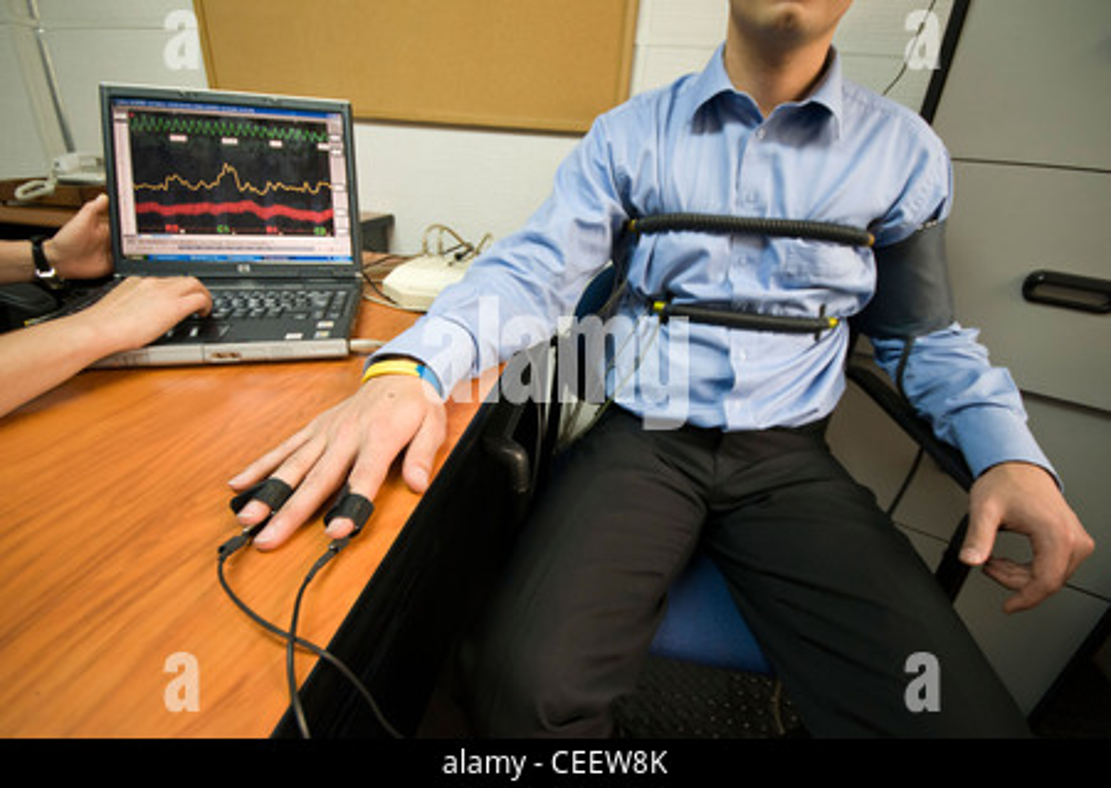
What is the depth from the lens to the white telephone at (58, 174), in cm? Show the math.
Edges: (14, 189), (105, 169)
True size across the line of sight ≈ 24.2 cm
Size in pixels = sqrt((105 - 14)^2 + (189 - 169)^2) = 93 px
Focal length ≈ 480 px
Depth = focal length * true size / size in pixels = 480 * 24.2 / 93 = 124.9 cm
